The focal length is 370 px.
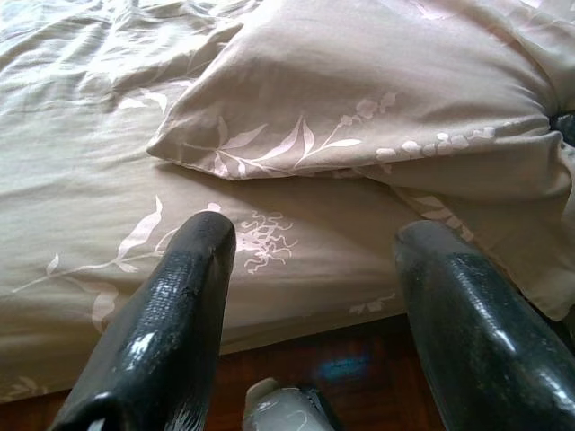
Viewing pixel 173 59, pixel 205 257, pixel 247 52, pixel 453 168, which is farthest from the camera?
pixel 173 59

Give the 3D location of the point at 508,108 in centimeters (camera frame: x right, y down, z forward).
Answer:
(16.1, -7.6, 25.7)

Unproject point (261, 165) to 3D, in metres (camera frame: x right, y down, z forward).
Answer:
(-0.022, -0.044, 0.327)

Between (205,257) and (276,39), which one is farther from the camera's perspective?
(276,39)

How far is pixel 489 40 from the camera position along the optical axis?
278 millimetres

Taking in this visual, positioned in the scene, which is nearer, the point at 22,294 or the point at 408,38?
the point at 408,38

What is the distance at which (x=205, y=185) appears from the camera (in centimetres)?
36.3

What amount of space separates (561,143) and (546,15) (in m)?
0.104

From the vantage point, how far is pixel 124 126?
1.310ft

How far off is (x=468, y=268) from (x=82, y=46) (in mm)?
535

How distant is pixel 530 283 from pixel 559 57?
0.182 m

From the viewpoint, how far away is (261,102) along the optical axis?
32.8cm

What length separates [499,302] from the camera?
0.199 feet

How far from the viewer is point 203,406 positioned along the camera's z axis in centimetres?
7.5

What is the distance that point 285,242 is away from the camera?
33.7 centimetres

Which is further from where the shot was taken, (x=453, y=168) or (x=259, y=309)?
(x=259, y=309)

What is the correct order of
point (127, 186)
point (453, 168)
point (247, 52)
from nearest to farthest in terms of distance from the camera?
point (453, 168) < point (247, 52) < point (127, 186)

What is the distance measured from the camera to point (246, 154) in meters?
0.337

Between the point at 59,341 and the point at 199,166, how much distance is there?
0.693ft

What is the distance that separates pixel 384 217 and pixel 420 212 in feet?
0.107

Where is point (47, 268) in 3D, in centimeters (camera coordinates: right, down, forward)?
(-22.1, 5.0, 33.1)

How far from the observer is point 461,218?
31.6 cm

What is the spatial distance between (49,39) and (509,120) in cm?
53.1
